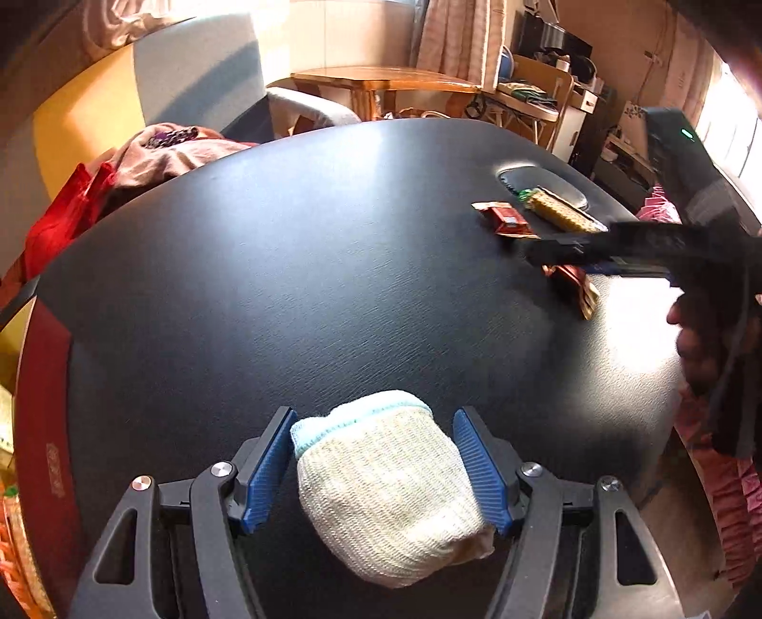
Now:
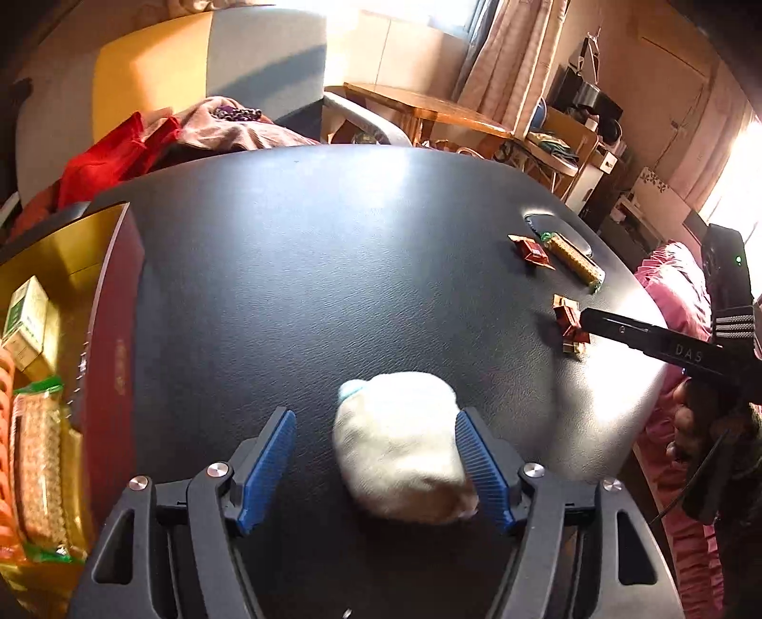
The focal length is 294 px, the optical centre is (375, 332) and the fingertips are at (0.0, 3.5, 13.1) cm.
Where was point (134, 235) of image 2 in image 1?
[50, 323]
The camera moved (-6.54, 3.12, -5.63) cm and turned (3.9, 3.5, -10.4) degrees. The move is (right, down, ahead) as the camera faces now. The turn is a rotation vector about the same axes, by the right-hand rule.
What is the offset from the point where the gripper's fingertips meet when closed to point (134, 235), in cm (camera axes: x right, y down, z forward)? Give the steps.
Same point in image 1: (50, 323)
Lens distortion: too large to triangulate
Estimated depth ≈ 16.1 cm
Right of the camera ≈ -18.8 cm
Down from the camera ≈ -7.5 cm
Offset = (right, down, depth) - fingertips = (-18.8, -7.5, 16.1) - (0.0, 3.5, 13.1) = (-18.8, -11.0, 3.0) cm
Is that point where the fingertips would close? no
